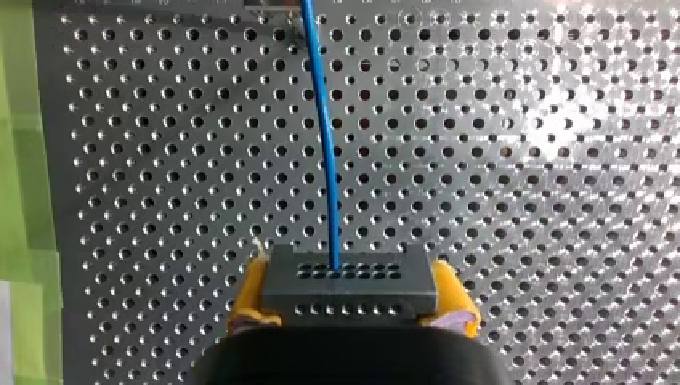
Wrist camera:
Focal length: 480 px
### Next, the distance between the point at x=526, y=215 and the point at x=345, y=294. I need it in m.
0.276 m

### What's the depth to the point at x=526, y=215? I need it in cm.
35.0 cm

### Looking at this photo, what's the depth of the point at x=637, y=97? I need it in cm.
33.2 cm

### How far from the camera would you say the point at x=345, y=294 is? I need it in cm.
10.9 cm

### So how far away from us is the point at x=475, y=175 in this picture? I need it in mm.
351 mm

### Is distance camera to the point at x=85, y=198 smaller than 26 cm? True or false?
False

